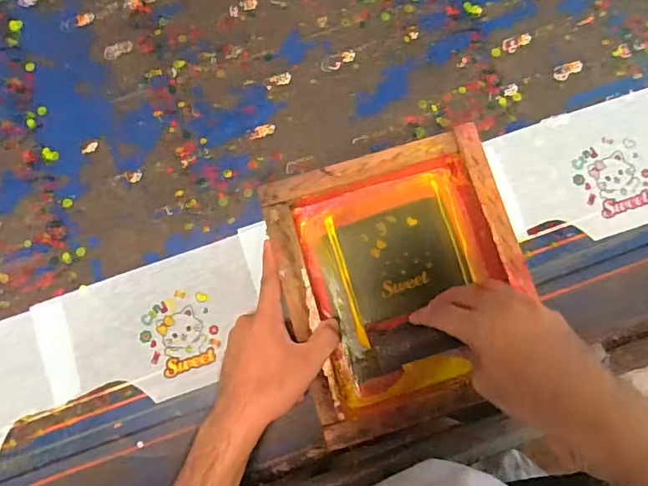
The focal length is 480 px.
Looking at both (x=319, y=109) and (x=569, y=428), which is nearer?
(x=569, y=428)

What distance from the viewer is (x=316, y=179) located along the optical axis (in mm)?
478

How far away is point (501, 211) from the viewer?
1.492 feet

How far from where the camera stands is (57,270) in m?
0.52

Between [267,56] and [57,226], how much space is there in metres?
0.30

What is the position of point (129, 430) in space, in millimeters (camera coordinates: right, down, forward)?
(-199, 191, 492)

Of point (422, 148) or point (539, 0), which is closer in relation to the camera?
point (422, 148)

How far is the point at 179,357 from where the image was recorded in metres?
0.50

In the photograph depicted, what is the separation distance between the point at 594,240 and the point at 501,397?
244 mm

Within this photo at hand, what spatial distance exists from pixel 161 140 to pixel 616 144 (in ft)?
1.61

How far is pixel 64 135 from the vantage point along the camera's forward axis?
21.12 inches

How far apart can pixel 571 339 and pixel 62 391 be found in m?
0.48

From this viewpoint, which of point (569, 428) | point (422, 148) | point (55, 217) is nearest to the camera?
point (569, 428)

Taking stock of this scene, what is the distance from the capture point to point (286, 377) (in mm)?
419

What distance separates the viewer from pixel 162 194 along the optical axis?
0.52 metres

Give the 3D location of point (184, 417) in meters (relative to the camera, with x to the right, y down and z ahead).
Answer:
(-0.141, 0.176, 0.488)

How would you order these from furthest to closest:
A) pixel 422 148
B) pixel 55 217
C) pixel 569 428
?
pixel 55 217, pixel 422 148, pixel 569 428

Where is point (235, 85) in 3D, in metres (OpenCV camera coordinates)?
(-0.099, -0.177, 0.541)

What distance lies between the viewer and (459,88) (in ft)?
1.74

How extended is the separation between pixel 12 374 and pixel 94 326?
3.92 inches

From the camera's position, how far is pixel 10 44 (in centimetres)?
55.5

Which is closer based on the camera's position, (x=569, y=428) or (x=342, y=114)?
(x=569, y=428)

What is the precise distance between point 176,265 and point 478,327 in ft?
1.02
